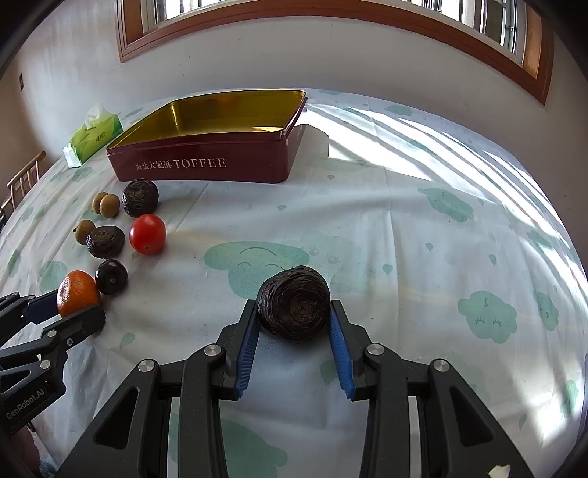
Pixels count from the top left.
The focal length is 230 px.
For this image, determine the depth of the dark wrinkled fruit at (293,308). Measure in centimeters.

Approx. 11 cm.

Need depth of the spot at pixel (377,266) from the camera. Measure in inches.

Approx. 6 in.

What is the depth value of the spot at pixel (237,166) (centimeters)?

Approx. 19 cm.

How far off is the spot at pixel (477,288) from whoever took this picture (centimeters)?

Approx. 13 cm.

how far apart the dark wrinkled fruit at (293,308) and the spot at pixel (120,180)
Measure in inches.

Approx. 11 in.

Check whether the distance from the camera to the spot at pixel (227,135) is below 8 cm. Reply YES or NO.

NO.

